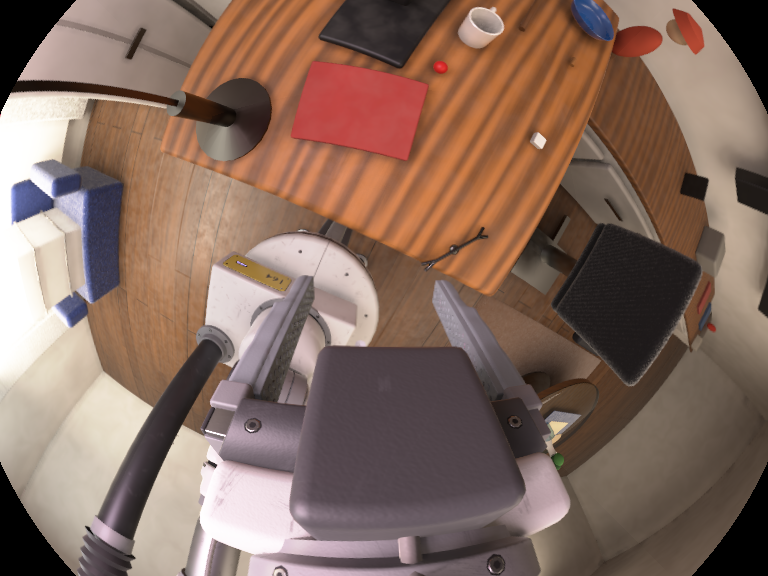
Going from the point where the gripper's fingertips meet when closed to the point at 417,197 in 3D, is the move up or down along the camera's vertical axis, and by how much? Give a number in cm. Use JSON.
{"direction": "up", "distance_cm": 17.5}

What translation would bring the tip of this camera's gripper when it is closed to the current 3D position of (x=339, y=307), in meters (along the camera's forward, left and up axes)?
(0.275, 0.072, -0.034)

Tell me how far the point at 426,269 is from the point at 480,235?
13.4 cm

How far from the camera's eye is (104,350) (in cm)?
152.5

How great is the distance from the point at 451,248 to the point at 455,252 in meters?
0.012

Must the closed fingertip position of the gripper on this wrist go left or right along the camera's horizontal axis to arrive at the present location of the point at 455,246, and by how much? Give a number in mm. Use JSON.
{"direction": "right", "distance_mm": 152}

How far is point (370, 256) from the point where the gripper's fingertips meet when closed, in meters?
1.149

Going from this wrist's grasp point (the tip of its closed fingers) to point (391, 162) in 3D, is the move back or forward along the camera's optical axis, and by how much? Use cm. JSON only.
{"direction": "forward", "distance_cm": 26.5}

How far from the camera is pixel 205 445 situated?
1988 mm

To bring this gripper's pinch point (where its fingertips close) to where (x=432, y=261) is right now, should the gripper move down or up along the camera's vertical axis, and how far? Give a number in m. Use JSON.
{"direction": "up", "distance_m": 0.054}

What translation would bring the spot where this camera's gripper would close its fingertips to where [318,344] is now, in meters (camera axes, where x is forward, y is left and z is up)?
(0.203, 0.093, -0.085)

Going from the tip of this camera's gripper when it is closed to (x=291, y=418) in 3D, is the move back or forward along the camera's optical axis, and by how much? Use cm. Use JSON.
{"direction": "back", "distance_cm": 11.4}

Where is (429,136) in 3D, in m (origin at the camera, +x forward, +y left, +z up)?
(0.413, -0.085, 0.284)

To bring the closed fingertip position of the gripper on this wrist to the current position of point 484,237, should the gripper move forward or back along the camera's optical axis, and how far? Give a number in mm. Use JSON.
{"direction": "forward", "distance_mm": 324}

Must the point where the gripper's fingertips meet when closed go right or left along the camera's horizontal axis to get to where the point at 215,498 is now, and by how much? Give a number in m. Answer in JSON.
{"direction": "left", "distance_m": 0.027}

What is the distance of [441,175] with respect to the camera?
0.447 meters

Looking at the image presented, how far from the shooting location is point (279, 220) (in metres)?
1.190

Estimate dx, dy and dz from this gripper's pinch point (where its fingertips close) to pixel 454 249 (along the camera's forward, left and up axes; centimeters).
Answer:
(32.9, -14.9, 7.9)

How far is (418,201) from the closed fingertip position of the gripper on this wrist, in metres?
0.351

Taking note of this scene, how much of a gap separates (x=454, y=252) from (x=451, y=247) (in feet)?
0.040
